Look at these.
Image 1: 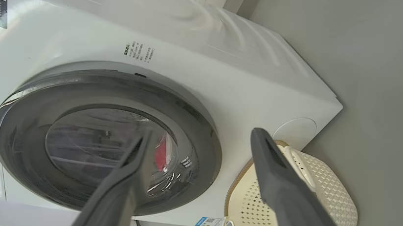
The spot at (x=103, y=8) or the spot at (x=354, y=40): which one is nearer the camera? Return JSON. {"estimate": "spot at (x=103, y=8)"}
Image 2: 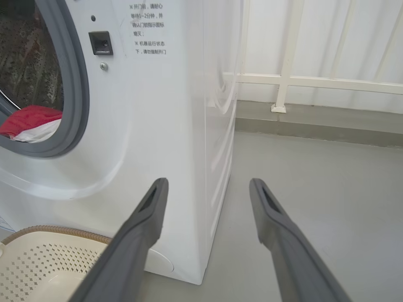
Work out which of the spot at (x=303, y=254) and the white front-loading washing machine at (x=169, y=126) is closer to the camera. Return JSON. {"estimate": "spot at (x=303, y=254)"}
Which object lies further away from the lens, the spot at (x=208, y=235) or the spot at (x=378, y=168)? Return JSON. {"estimate": "spot at (x=378, y=168)"}
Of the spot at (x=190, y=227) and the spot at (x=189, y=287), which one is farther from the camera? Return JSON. {"estimate": "spot at (x=189, y=287)"}
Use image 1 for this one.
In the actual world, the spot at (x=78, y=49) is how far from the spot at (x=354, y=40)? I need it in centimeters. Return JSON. {"estimate_cm": 62.8}
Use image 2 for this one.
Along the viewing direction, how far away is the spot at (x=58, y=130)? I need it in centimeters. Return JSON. {"estimate_cm": 29.3}
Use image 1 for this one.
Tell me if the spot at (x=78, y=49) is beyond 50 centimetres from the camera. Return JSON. {"estimate": false}
